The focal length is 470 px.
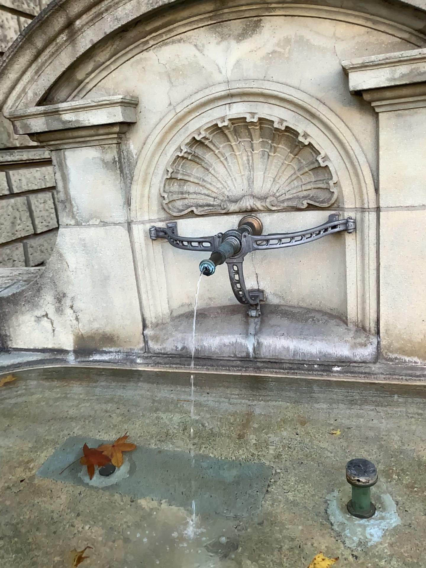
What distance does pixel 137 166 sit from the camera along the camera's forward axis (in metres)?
1.76

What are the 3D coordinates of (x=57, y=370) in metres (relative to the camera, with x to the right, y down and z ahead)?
(-0.70, 0.42, 2.13)

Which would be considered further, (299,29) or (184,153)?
(184,153)

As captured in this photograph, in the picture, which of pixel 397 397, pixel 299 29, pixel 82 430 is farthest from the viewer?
pixel 82 430

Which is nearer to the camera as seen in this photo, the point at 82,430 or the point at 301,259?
the point at 301,259

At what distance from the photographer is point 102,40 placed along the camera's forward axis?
1.59 metres

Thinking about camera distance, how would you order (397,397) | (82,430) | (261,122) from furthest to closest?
(82,430) > (397,397) > (261,122)

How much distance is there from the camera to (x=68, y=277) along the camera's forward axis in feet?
6.48

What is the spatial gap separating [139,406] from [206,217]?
0.85 meters

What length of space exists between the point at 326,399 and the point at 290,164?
2.91 feet

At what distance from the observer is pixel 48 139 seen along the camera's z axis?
1764mm

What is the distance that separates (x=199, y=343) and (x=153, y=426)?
0.40 metres

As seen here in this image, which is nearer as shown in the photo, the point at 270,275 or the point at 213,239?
the point at 213,239

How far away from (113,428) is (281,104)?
146cm

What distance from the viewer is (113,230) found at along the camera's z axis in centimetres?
185

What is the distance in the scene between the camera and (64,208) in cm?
189

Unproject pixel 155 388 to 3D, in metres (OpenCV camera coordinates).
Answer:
(-0.24, 0.47, 2.00)

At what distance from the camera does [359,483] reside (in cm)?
123

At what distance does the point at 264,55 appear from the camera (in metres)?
1.53

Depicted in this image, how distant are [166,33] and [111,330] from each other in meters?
1.15

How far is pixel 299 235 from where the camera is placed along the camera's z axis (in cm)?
156

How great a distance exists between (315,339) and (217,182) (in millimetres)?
704

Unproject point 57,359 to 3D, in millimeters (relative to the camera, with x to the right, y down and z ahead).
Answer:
(-689, 365, 2104)
